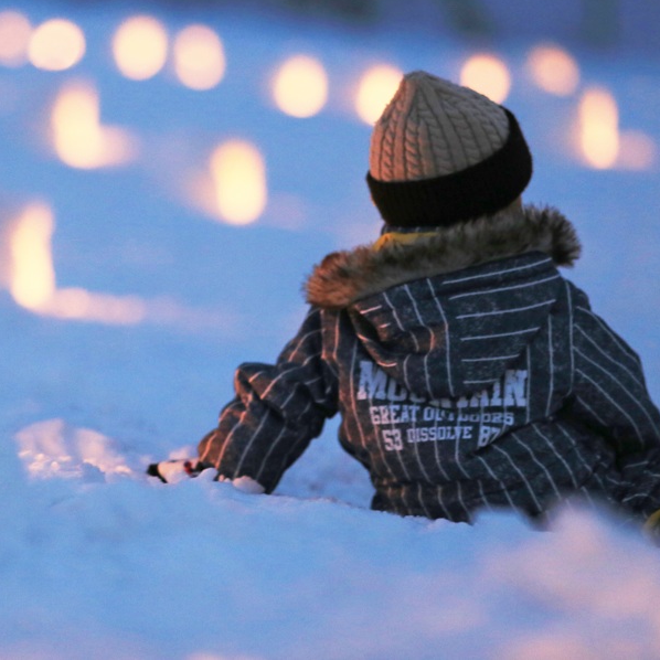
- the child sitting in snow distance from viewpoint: 2.08 meters.
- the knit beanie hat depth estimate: 2.14 meters.
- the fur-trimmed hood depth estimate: 2.11 meters.
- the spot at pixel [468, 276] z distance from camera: 2.10 meters.
